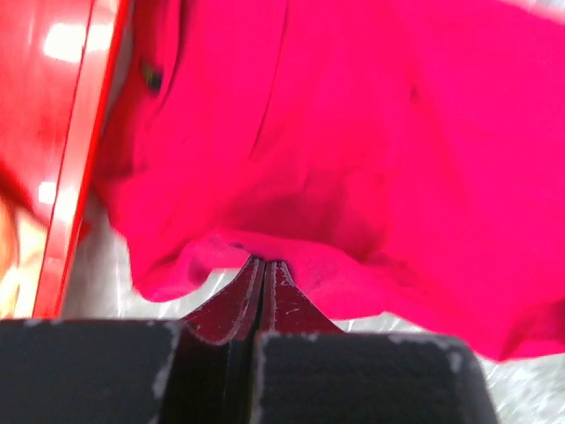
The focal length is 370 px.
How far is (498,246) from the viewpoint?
346 millimetres

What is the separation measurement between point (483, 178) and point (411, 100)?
4.07 inches

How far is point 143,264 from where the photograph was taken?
0.947 ft

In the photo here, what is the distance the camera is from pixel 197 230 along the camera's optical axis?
291 mm

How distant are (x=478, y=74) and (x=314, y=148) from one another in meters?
0.151

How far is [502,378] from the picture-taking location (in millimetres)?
418

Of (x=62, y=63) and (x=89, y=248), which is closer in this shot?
(x=62, y=63)

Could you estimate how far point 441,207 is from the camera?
0.322m

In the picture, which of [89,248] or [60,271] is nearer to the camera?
[60,271]

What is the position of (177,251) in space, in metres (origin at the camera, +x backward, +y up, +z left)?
(-0.289, -0.031, 0.083)

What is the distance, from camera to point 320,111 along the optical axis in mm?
276

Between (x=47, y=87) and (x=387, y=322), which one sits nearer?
(x=47, y=87)

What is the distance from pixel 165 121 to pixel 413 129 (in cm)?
19.2

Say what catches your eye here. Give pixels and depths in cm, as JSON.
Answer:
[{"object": "shirt", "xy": [360, 130], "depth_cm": 28.3}]

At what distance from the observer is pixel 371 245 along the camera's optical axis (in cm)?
31.9

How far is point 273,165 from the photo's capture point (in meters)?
0.279

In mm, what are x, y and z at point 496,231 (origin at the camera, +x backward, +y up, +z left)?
(-341, -18, -203)

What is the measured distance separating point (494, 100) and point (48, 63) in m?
0.344
